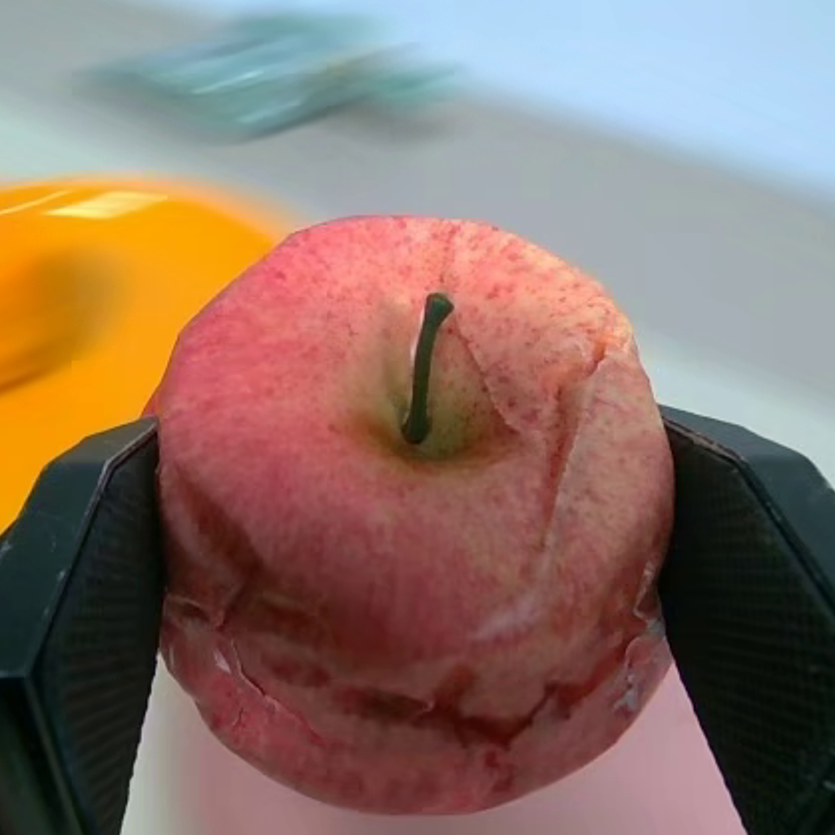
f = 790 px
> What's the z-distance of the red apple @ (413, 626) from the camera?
It's about 70 millimetres away.
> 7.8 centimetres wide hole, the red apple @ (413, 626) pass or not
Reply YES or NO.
YES
